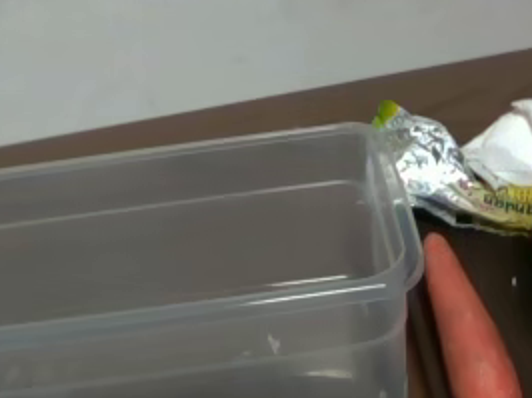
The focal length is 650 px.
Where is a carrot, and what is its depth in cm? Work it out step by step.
Position in the image: (477, 357)
Edges: (440, 344), (495, 326)
Size in the image = sqrt((495 - 440)^2 + (344 - 326)^2) = 58 px
Real size: about 2.7 cm
Depth = focal length * real size / size in the image = 650 * 2.7 / 58 = 30.3 cm
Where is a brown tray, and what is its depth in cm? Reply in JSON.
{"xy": [499, 259], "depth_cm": 37.3}
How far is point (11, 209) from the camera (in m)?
0.359
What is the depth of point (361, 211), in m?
0.354
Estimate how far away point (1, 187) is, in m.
0.353
